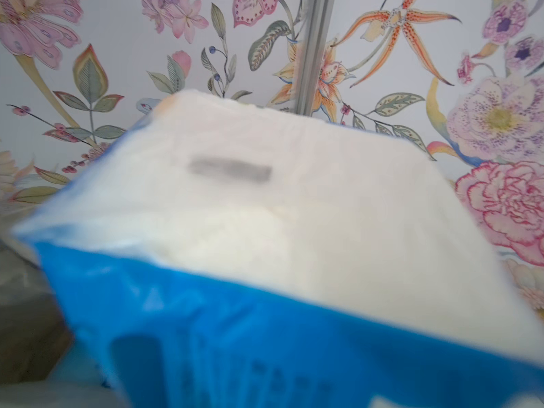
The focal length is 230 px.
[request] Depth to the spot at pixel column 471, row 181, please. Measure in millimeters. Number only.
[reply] 337
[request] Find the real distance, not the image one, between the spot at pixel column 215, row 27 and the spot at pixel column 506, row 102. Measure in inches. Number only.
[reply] 17.1
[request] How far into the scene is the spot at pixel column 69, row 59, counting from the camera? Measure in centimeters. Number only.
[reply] 32.8
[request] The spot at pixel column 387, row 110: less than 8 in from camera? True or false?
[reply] false
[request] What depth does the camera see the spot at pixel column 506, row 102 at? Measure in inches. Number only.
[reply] 10.7
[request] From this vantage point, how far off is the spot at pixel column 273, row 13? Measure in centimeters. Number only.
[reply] 40.6
